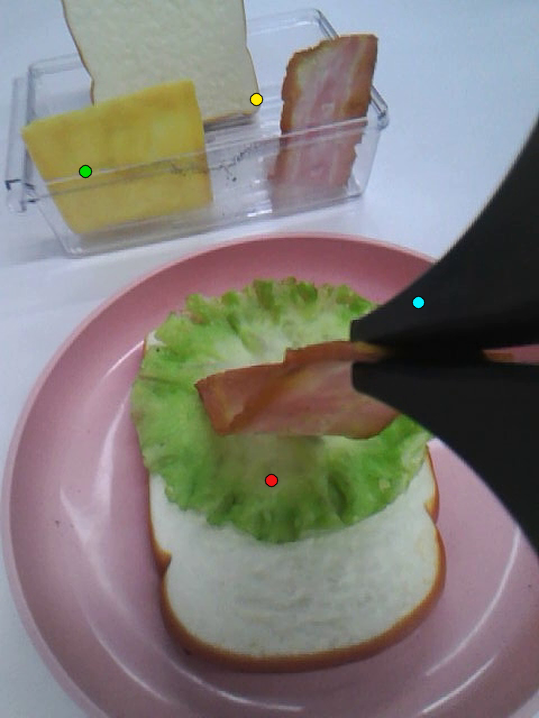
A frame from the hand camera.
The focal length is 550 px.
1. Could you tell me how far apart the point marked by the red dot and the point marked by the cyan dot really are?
Looks like 11.5 centimeters.
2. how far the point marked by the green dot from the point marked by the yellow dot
Estimated: 14.9 centimeters.
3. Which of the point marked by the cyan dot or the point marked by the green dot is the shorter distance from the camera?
The point marked by the cyan dot is closer to the camera.
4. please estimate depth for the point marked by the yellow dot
Somewhere near 36.2 centimeters.
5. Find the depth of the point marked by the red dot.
The point marked by the red dot sits about 18.9 centimeters away.
